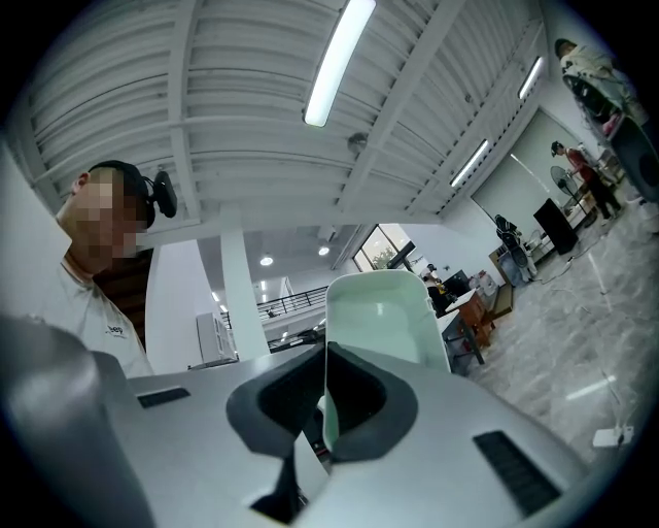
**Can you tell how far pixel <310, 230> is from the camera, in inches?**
266.4 inches

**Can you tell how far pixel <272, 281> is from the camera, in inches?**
296.9 inches

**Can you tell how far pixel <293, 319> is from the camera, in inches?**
262.0 inches

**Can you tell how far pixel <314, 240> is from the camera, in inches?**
294.0 inches

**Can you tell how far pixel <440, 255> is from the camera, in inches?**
169.7 inches

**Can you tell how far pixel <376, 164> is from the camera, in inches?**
73.8 inches

